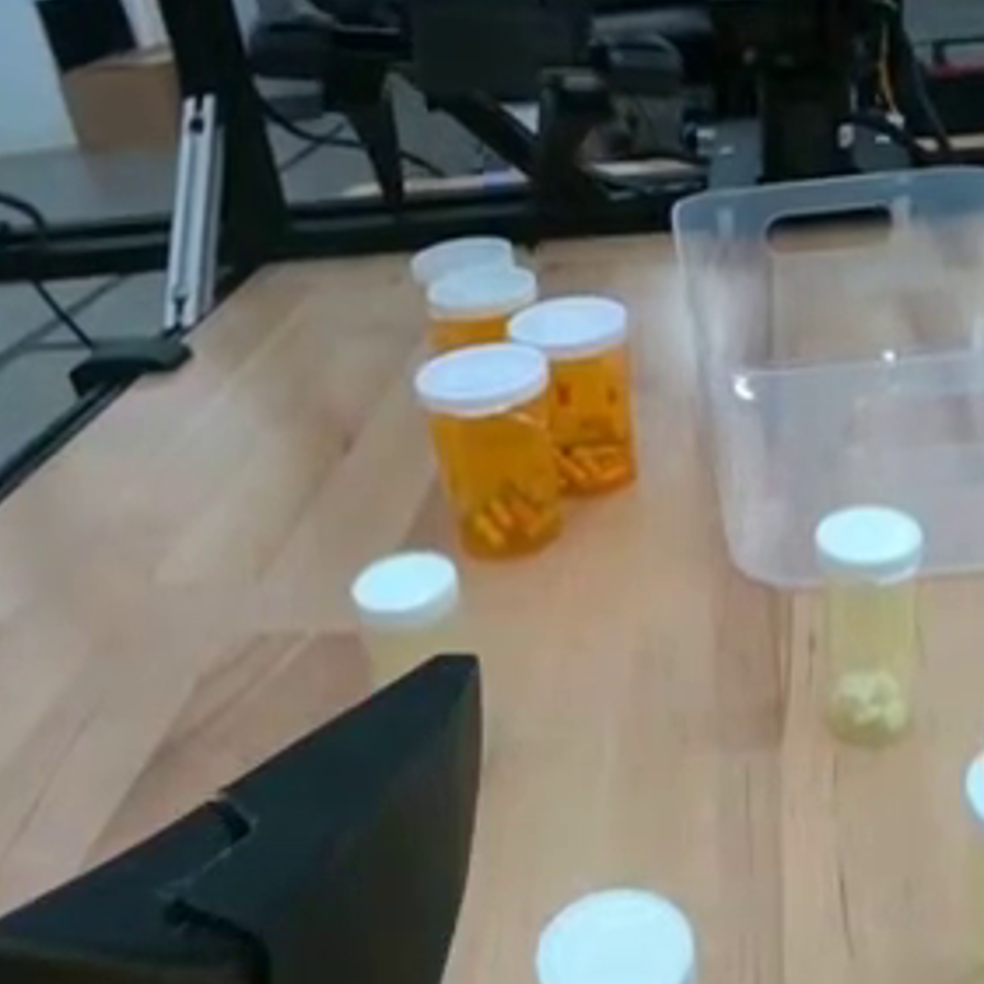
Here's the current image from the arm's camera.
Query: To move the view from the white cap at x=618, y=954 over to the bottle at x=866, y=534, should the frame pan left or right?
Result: right
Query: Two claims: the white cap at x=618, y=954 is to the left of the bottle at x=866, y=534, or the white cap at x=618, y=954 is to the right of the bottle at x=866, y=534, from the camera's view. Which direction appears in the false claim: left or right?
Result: right
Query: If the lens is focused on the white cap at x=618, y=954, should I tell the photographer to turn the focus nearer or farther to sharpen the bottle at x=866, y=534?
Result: farther
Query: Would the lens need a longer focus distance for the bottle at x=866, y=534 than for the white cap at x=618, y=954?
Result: yes
